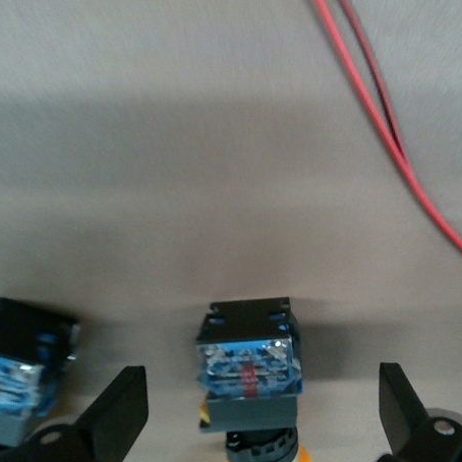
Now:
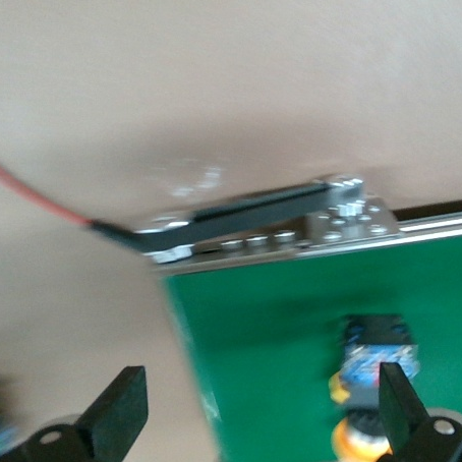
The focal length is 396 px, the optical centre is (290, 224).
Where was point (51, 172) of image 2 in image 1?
out of view
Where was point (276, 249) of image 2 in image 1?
out of view
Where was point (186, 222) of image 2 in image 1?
out of view
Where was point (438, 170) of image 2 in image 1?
out of view
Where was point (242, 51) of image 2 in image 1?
out of view
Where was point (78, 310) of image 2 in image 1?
hidden
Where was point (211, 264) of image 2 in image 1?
out of view
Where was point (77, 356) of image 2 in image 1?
out of view
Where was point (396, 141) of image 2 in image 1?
out of view
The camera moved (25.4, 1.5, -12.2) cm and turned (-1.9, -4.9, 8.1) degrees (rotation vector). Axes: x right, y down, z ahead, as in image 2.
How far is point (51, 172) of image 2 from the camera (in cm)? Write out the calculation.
Same point in image 1: out of view, so can't triangulate
Estimated depth ~ 26.2 cm
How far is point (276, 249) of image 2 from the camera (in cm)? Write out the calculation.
Same point in image 1: out of view, so can't triangulate
Estimated depth ~ 21.0 cm
